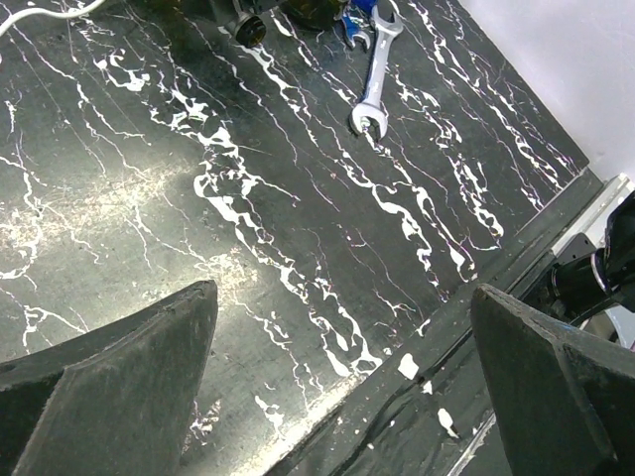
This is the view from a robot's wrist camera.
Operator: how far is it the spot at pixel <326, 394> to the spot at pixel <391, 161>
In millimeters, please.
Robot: I'd say 250 millimeters.
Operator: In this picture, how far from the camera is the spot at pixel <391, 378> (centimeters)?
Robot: 35.7 centimeters.
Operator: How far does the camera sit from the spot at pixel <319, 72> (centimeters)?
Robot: 47.0 centimeters.
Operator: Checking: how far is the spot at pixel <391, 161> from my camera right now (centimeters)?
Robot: That's 45.7 centimeters.
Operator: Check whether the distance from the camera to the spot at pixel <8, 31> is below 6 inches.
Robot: No.
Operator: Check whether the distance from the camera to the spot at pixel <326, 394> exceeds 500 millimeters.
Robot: No.
